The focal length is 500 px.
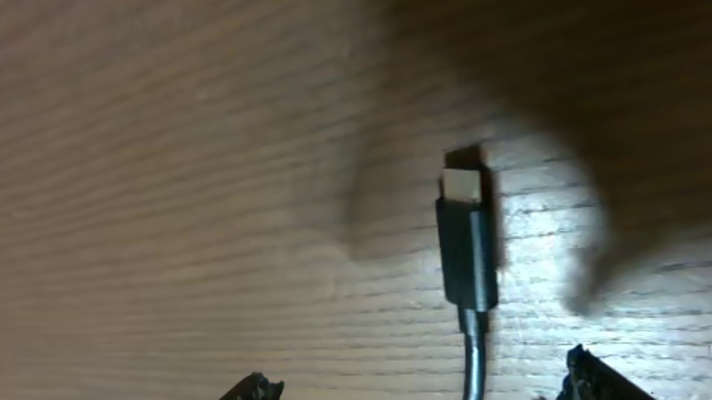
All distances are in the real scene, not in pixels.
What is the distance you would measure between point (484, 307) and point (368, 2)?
0.062m

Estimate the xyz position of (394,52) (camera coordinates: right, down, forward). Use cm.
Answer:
(0.7, -2.7, 9.1)

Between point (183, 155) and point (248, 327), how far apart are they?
0.051 meters

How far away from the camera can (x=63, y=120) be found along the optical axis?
0.437 feet

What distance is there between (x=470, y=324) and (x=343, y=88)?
2.17 inches

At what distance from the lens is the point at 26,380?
0.209 meters

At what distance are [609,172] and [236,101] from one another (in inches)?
3.01

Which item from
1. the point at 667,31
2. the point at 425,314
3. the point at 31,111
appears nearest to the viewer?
the point at 667,31

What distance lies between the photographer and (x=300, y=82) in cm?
10.2

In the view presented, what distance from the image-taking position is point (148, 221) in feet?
0.451

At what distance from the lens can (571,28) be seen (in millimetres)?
78

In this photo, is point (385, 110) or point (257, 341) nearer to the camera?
point (385, 110)

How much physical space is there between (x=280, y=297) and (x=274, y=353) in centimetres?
2.2

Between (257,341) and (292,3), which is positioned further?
(257,341)

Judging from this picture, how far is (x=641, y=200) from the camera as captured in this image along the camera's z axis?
0.084 meters

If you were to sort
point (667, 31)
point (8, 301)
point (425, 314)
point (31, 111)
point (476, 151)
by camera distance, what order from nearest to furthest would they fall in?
point (667, 31)
point (476, 151)
point (425, 314)
point (31, 111)
point (8, 301)

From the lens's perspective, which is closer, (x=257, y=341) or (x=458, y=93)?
(x=458, y=93)

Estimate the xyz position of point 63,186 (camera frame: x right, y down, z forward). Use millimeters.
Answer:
(-81, -4, 145)

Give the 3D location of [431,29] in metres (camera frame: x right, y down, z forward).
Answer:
(0.013, -0.030, 0.087)

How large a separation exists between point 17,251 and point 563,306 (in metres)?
0.167

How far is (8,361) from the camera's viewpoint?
0.679ft

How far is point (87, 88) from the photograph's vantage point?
4.92 inches

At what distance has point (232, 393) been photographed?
83mm
